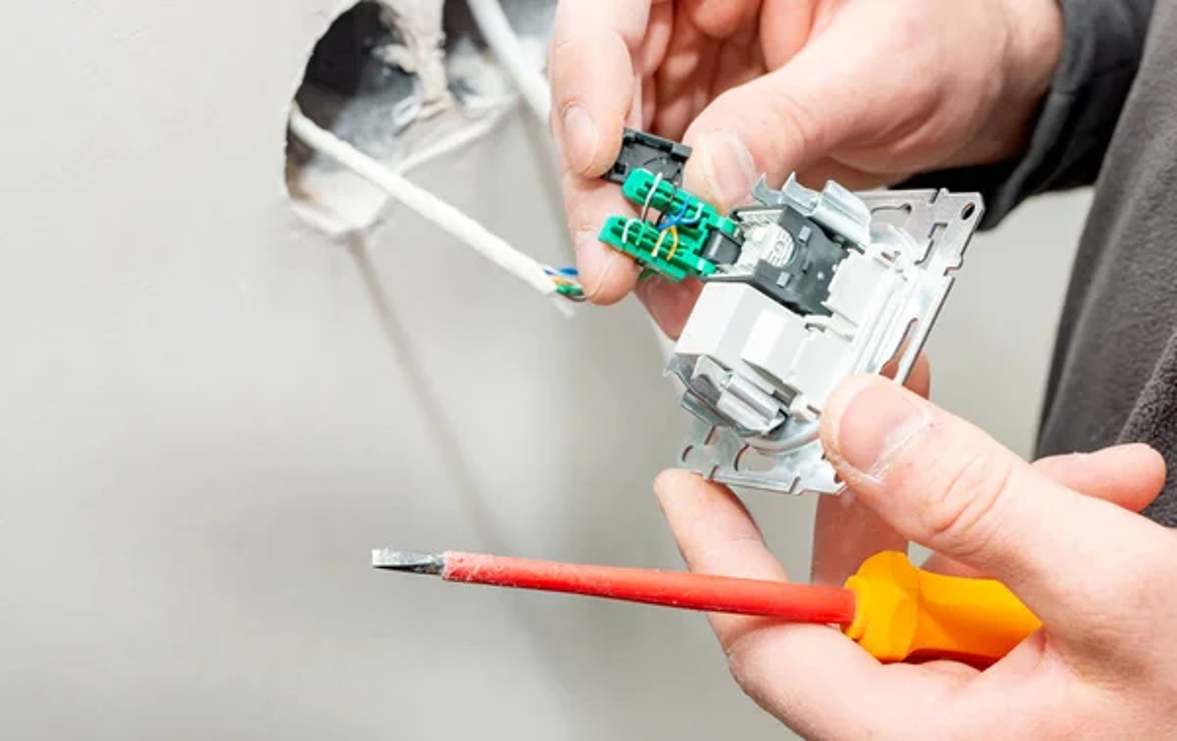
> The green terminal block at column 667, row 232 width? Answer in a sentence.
The estimated width of the green terminal block at column 667, row 232 is 22 mm.
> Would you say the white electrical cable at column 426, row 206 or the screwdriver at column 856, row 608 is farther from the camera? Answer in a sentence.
Comparing how far the white electrical cable at column 426, row 206 and the screwdriver at column 856, row 608 are from the camera, the farther is the white electrical cable.
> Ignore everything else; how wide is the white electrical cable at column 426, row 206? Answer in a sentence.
The real-world width of the white electrical cable at column 426, row 206 is close to 6 mm.
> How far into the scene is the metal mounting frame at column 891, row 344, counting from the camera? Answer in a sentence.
Along the camera's viewing axis, the metal mounting frame at column 891, row 344 is 340 mm out.
